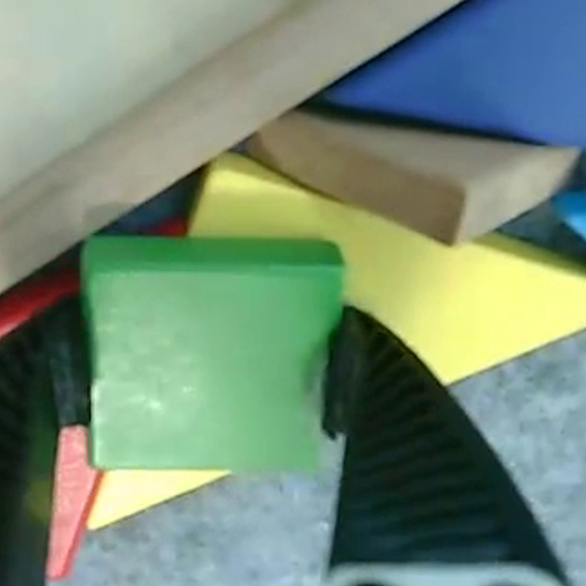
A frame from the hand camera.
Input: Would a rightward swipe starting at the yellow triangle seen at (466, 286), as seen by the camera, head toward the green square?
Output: No.
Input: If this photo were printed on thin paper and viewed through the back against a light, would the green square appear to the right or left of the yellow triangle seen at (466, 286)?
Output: Right.
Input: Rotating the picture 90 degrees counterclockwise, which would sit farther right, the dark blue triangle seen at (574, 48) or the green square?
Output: The green square.
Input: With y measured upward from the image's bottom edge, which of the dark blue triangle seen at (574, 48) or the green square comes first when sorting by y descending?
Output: The dark blue triangle.
